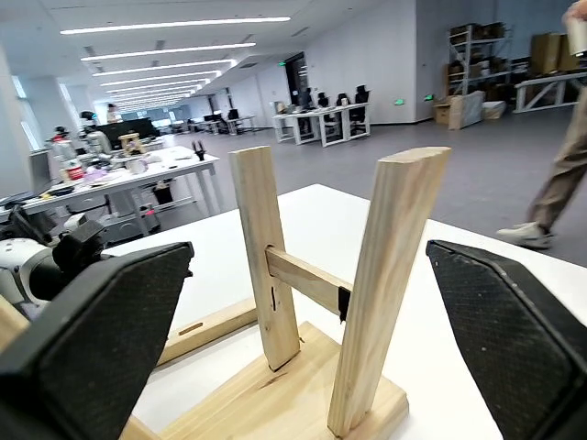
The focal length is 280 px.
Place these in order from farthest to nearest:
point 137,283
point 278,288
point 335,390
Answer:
1. point 278,288
2. point 335,390
3. point 137,283

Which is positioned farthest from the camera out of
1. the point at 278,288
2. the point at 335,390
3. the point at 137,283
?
the point at 278,288

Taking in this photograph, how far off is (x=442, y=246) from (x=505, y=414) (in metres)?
0.047

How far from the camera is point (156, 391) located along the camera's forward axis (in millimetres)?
324

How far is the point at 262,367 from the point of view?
297 mm

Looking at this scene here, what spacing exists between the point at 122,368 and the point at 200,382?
31.0cm

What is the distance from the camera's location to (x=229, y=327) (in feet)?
1.275

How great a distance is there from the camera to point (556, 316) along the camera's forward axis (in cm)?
5.5

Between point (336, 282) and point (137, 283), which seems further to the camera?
point (336, 282)

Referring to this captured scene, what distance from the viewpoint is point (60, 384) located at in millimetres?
47

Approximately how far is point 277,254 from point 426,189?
0.140 m

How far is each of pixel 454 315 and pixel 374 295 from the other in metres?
0.065

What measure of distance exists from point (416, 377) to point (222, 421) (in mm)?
194

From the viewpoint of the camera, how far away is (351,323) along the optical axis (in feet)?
0.529

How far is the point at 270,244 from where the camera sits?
24.6 centimetres

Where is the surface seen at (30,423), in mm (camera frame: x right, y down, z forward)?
(-45, 31, 44)

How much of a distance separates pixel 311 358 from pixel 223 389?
94 mm

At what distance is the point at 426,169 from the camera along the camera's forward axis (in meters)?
0.120

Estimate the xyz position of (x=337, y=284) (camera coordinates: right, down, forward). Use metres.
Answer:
(0.023, 0.037, 0.199)

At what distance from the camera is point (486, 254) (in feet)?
0.248

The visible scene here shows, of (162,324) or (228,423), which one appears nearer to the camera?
(162,324)

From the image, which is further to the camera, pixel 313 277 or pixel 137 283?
pixel 313 277

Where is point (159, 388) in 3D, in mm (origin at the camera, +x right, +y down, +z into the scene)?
(-172, 183, 328)
